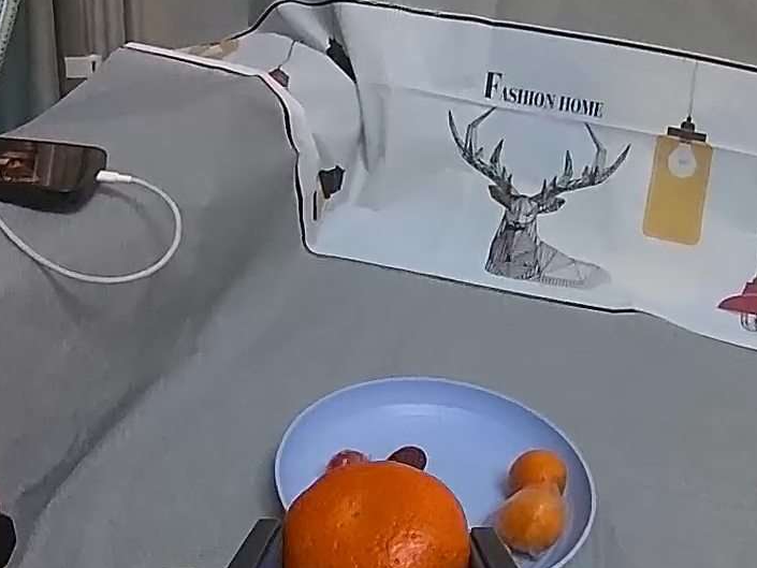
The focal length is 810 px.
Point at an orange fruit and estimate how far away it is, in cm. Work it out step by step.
Position in the image: (376, 538)
Opposite edges: (284, 553), (468, 553)
Size in the image = 468 - 284 = 184 px
True size ≈ 3.0 cm
Depth = focal length · true size / size in the image = 810 · 3.0 / 184 = 13.2 cm
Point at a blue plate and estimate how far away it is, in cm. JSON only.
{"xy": [471, 432], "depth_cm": 55.6}
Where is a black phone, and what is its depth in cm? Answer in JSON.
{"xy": [48, 175], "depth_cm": 48.6}
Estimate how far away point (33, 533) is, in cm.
44.5
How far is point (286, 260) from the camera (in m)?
0.748
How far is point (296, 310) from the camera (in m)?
0.699
